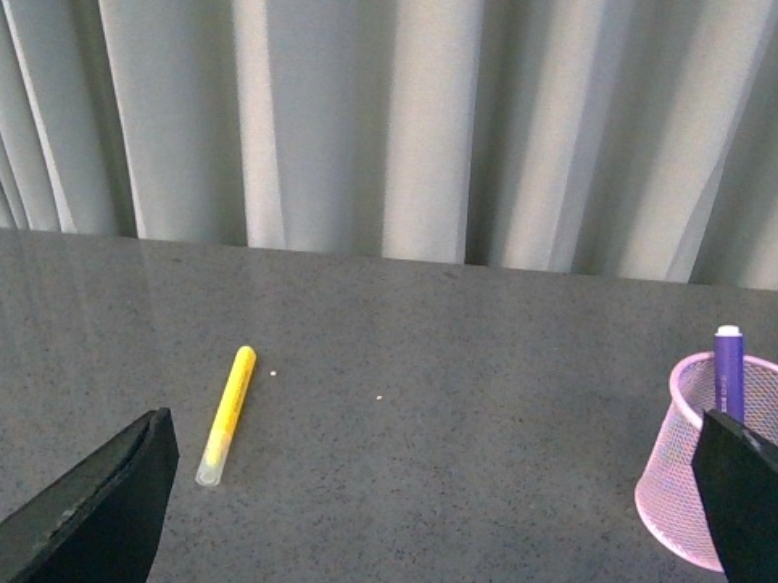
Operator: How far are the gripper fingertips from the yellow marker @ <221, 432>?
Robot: 35.4 cm.
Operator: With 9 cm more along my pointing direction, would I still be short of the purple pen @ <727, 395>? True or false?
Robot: True.
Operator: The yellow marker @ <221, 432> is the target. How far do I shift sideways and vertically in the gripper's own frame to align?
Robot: 10.9 cm left / 22.3 cm down.
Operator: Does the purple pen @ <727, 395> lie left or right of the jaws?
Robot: Right.
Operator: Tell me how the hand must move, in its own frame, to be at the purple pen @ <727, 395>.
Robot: 19.6 cm right / 16.0 cm down / 21.2 cm forward.
